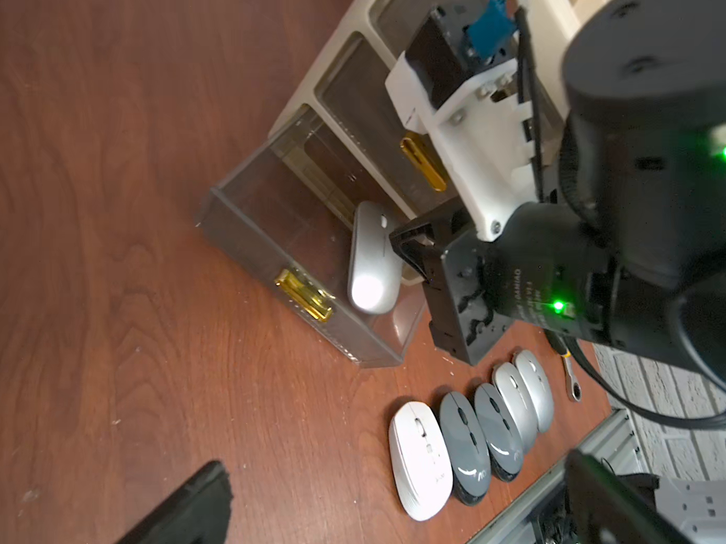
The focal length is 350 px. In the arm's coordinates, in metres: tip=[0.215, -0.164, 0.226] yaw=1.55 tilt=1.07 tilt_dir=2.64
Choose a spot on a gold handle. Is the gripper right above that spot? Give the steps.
Gold handle: at (307, 295)
Going straight down, the gripper lands at: (206, 450)
Gap right in the picture: about 0.034 m
Gap up in the picture: about 0.096 m
Picture right, in the arm's axes = (cos(yaw), sin(yaw)) = (cos(1.55), sin(1.55)) = (0.021, 1.000)
Picture up, in the arm's axes = (-sin(yaw), cos(yaw)) = (-1.000, 0.021)
Move = gap right * picture right + gap up * picture up = 0.034 * (0.021, 1.000) + 0.096 * (-1.000, 0.021) = (-0.095, 0.036) m
New position = tip + move = (0.215, -0.164) + (-0.095, 0.036) = (0.120, -0.128) m
Length of the move = sqrt((-0.095)^2 + 0.036^2) = 0.102 m
Lined up (within 0.02 m)? 0.102 >= 0.02, so no
